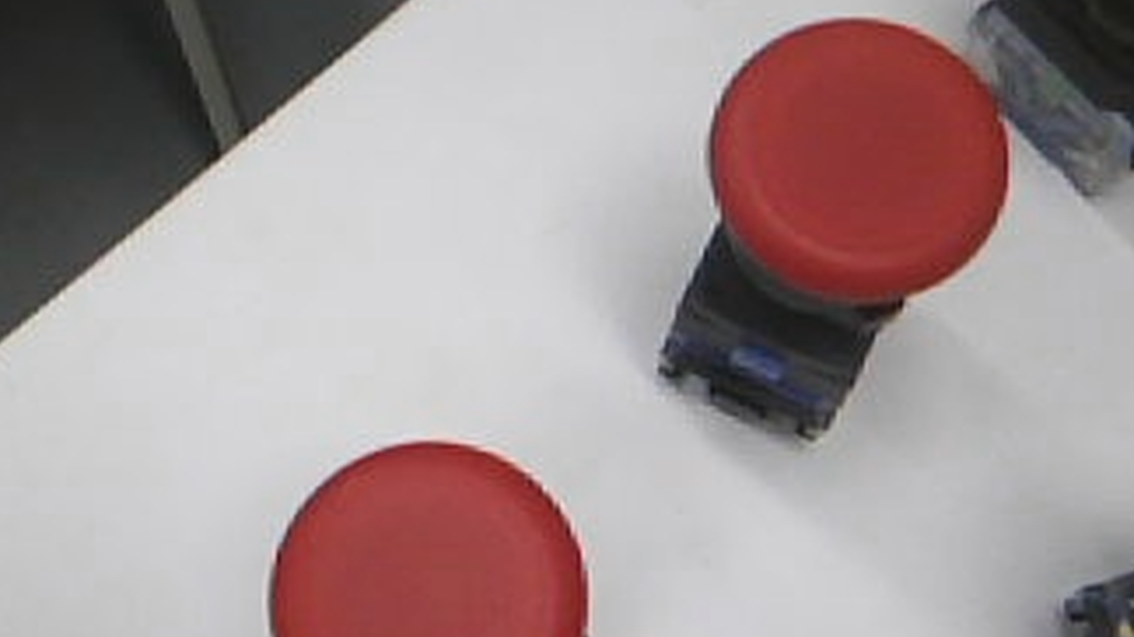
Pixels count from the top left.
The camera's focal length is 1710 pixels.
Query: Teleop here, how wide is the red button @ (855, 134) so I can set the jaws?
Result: 1.5 inches
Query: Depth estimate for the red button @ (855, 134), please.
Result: 8.6 inches
